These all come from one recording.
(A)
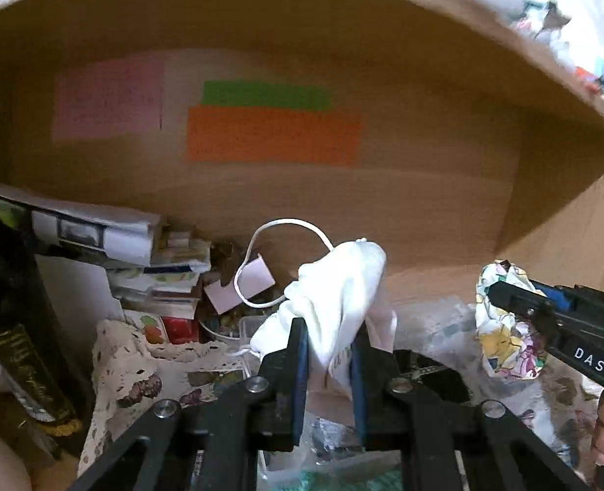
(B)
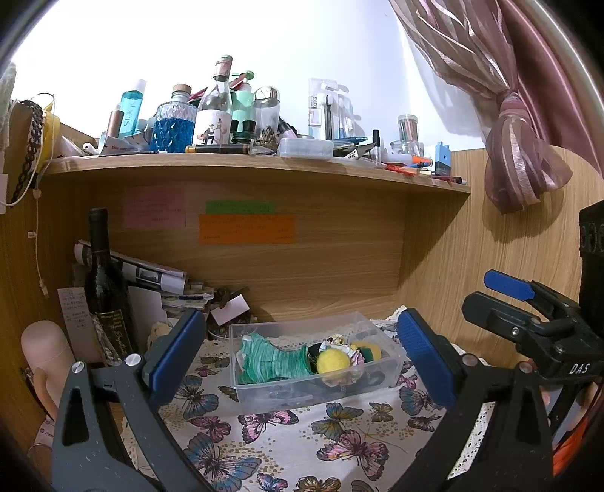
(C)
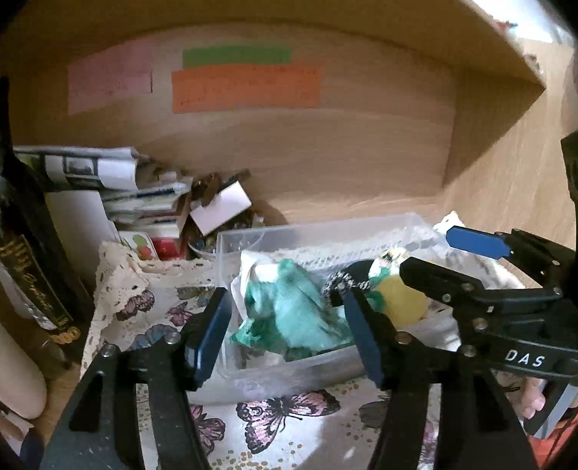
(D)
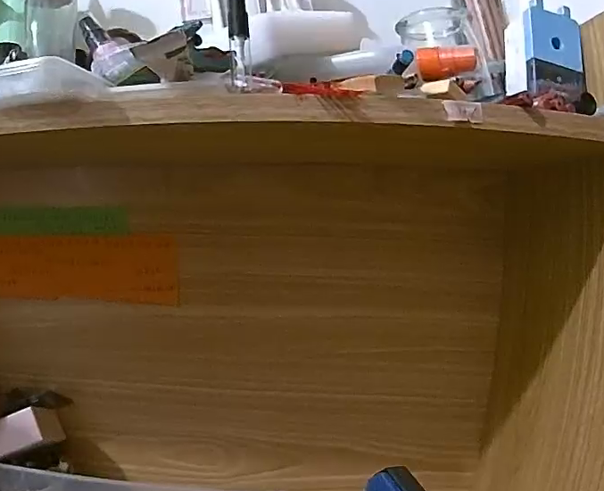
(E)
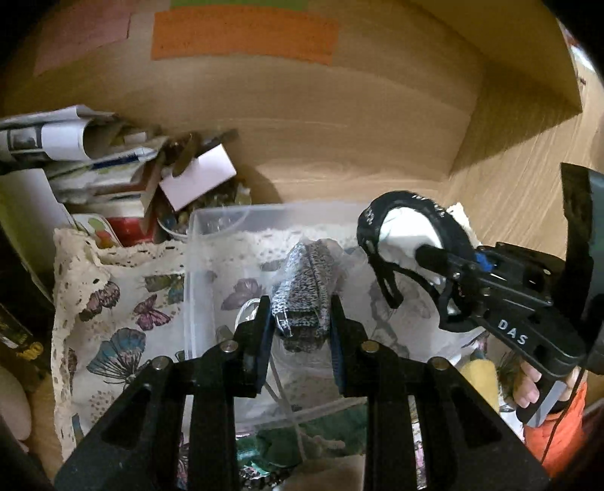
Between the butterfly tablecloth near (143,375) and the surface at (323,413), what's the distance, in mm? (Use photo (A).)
211 mm
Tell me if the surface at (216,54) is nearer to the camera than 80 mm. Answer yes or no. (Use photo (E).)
no
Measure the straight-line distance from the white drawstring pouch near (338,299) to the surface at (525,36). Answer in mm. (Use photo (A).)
198 mm
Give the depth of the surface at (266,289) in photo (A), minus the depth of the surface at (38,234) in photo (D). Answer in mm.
-130 mm
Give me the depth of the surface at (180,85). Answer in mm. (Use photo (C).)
241 mm
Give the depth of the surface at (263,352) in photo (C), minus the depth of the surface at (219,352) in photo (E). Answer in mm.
121 mm
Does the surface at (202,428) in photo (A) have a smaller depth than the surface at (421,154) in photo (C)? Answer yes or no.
yes
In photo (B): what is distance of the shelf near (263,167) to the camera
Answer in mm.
259 mm
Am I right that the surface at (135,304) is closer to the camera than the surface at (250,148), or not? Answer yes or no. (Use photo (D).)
no
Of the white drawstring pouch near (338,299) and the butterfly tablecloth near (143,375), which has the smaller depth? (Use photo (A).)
the white drawstring pouch
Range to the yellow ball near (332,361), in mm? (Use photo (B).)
306 mm
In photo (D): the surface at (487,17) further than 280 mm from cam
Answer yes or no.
yes
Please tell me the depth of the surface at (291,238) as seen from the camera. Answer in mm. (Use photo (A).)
389 mm
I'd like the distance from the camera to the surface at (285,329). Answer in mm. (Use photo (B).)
423 mm
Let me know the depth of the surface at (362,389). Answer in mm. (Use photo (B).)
298 mm
